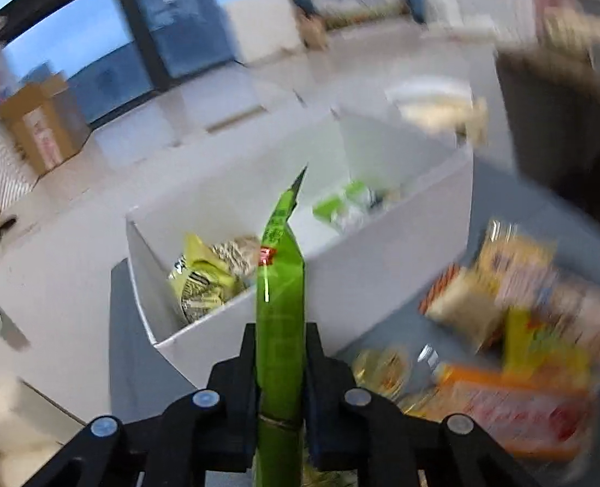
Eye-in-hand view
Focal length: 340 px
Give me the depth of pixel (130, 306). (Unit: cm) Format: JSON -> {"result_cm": 38.7}
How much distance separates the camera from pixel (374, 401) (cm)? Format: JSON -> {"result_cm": 8.1}
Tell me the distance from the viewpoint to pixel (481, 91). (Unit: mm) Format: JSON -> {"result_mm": 575}
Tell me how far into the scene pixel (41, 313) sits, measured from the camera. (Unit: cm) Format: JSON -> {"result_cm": 45.7}
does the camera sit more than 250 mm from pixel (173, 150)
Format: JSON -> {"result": true}
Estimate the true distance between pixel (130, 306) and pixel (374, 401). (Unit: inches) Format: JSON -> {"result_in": 15.3}
